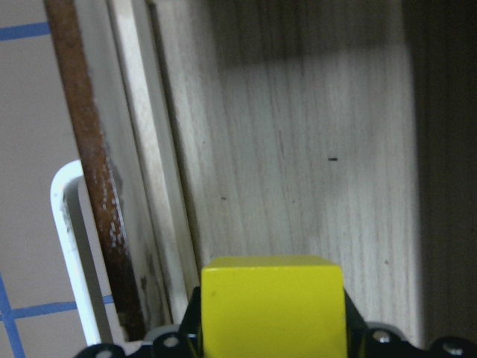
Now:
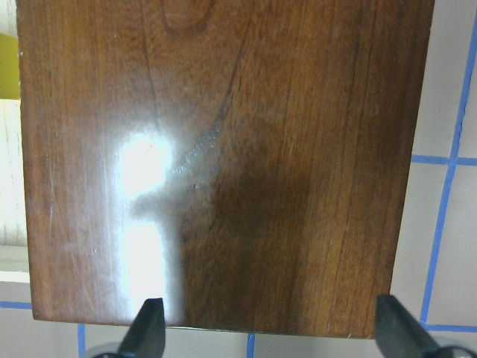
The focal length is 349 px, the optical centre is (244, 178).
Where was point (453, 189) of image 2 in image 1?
out of view
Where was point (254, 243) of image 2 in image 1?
out of view
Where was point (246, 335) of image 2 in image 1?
out of view
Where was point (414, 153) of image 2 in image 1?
out of view
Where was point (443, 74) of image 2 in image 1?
out of view
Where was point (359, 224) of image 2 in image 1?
out of view
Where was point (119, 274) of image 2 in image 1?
out of view
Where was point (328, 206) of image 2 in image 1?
out of view
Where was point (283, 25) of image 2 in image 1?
out of view
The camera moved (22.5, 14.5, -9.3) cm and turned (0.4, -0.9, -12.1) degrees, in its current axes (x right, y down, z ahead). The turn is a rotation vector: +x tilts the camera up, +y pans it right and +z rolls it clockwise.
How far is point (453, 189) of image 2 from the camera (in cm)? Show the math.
Same point in image 1: out of view, so can't triangulate
Estimated depth ≈ 46.6 cm
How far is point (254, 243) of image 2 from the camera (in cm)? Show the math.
Same point in image 1: out of view, so can't triangulate
Estimated depth ≈ 24.2 cm
